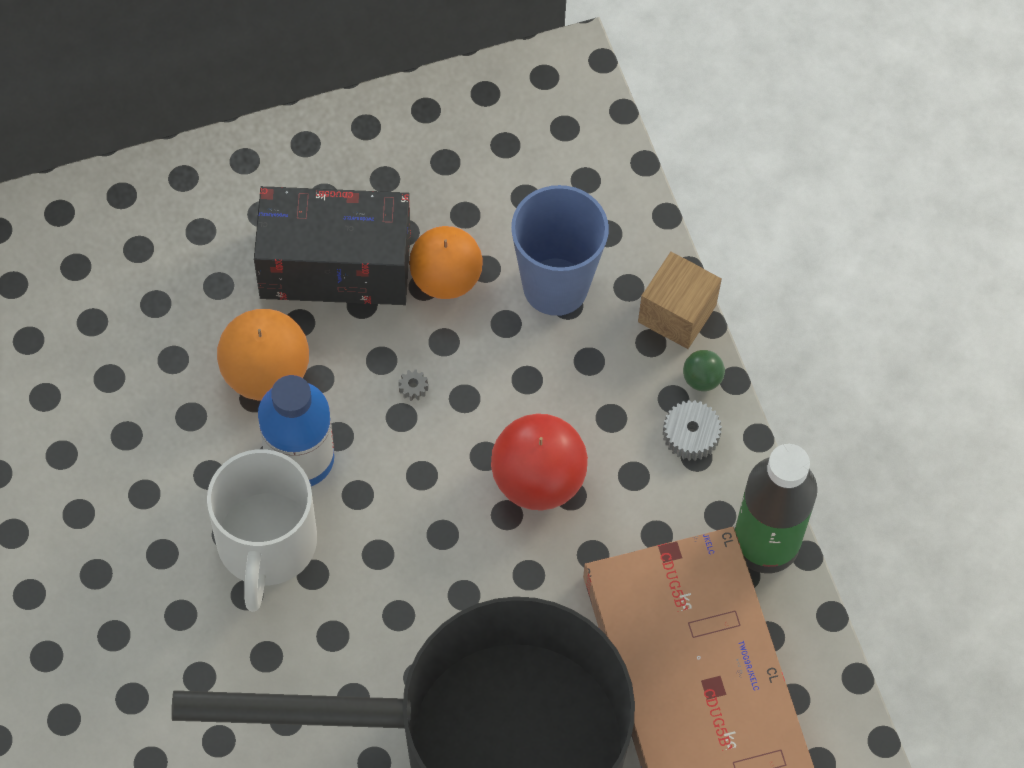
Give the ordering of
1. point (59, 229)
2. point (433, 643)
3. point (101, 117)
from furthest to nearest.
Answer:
point (101, 117)
point (59, 229)
point (433, 643)

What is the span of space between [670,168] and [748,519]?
1.235 m

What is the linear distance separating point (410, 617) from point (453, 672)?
57 mm

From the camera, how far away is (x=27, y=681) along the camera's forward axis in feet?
6.540

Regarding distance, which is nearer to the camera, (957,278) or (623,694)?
(623,694)

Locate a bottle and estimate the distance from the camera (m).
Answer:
[298,425], 1.980 m

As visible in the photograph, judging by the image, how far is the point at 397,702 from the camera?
1.894 meters

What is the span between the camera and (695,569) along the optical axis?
201.1 centimetres

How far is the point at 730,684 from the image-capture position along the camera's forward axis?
6.468ft

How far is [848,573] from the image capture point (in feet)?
9.628

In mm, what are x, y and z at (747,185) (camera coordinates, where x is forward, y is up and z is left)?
(3146, 241, -286)

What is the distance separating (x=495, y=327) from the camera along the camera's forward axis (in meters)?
2.130

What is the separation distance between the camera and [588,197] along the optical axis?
6.782 ft

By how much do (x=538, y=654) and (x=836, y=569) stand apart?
3.257 ft

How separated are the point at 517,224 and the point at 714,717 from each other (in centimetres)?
42.1

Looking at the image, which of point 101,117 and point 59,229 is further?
point 101,117

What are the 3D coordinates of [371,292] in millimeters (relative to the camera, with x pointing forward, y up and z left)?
(2117, 75, 115)

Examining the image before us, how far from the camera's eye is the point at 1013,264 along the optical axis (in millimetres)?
3107
